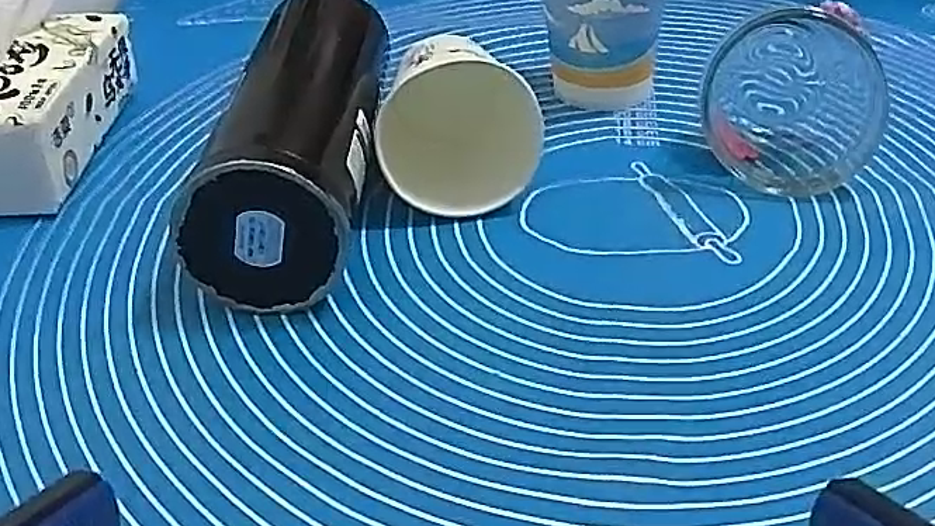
As a shutter curtain closes across the frame starting from the right, which is hidden last, the plain paper cup or the black flask?
A. the black flask
B. the plain paper cup
A
If the black flask and the plain paper cup swapped places, which one would move rightward in the picture, the black flask or the plain paper cup?
A. the plain paper cup
B. the black flask
B
